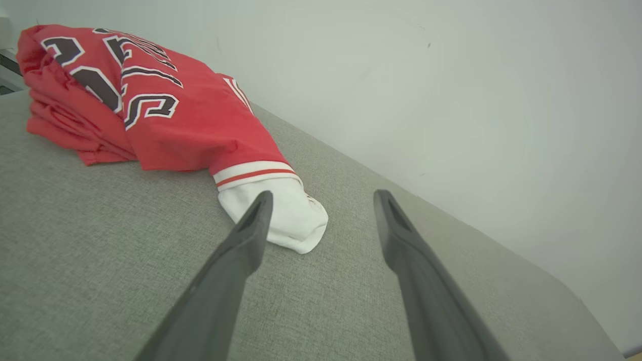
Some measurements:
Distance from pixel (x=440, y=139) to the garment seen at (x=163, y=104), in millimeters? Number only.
594
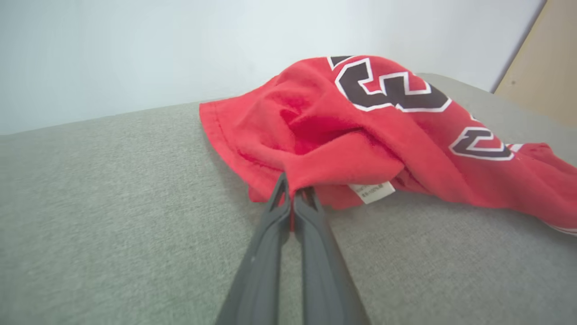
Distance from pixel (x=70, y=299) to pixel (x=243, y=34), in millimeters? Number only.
495
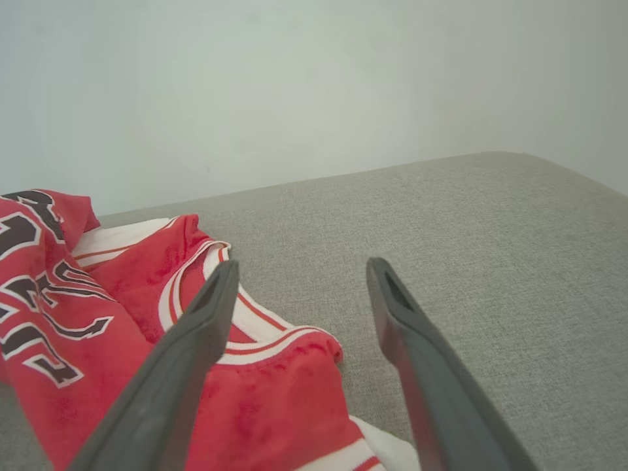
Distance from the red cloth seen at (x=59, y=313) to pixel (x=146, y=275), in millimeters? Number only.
83
